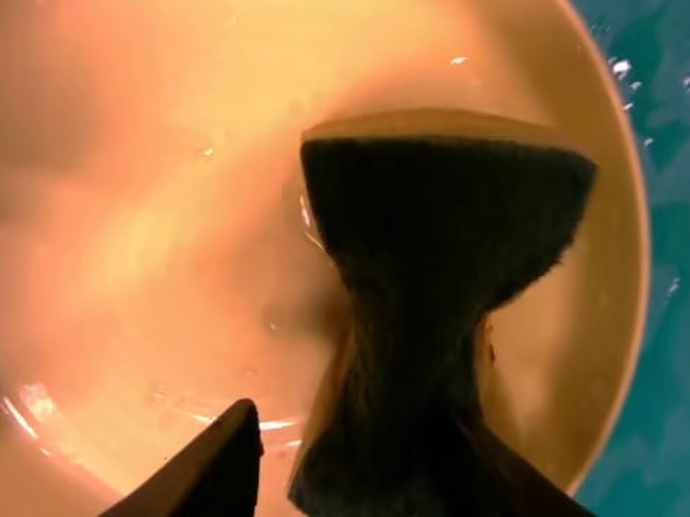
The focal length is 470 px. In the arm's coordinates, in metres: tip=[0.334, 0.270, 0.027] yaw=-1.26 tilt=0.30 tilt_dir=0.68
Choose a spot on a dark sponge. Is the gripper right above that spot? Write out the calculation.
Dark sponge: at (444, 246)
Where the gripper would land: (345, 426)
Offset right in the image ≈ 0.019 m
Offset up in the image ≈ 0.038 m
Image right, in the arm's axes = (cos(yaw), sin(yaw)) = (cos(-1.26), sin(-1.26)) = (0.306, -0.952)
Image up, in the arm's axes = (-sin(yaw), cos(yaw)) = (0.952, 0.306)
Move = offset right × image right + offset up × image up = 0.019 × (0.306, -0.952) + 0.038 × (0.952, 0.306) = (0.042, -0.006) m
Goal = tip + move = (0.334, 0.270) + (0.042, -0.006) = (0.376, 0.264) m
Length of the move = √(0.042² + (-0.006)²) = 0.042 m
Lined up (within 0.02 m)? 0.042 ≥ 0.02, so no
